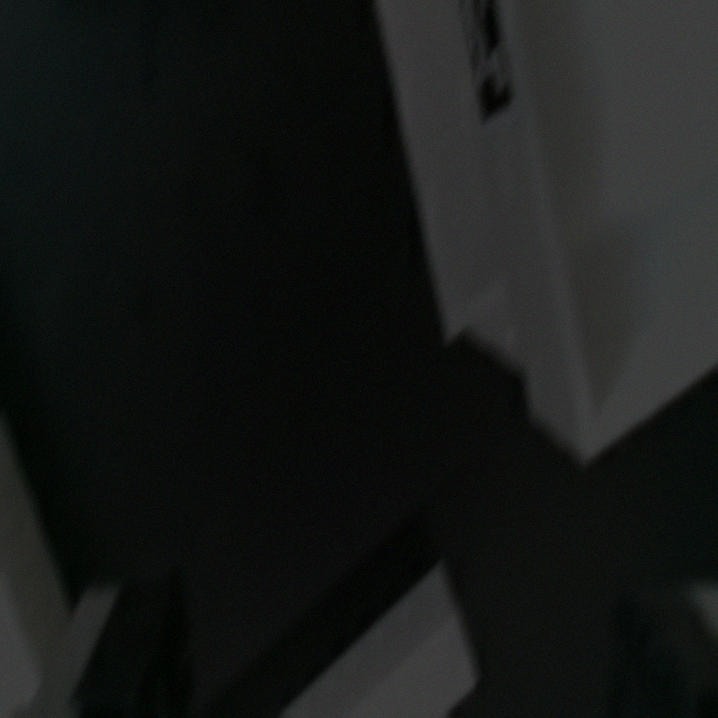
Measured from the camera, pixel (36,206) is 21.2 cm away.
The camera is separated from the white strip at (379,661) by 21.9 cm.
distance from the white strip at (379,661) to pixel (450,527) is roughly 4.9 cm
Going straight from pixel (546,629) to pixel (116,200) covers 22.6 cm.
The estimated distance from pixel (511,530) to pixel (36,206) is 22.5 cm.
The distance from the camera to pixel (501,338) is 20.1 cm.
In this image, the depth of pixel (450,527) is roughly 23.9 cm.
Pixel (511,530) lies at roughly 24.2 cm from the camera.
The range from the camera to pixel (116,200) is 21.4 cm.
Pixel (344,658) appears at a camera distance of 23.7 cm.
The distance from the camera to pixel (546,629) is 24.8 cm.
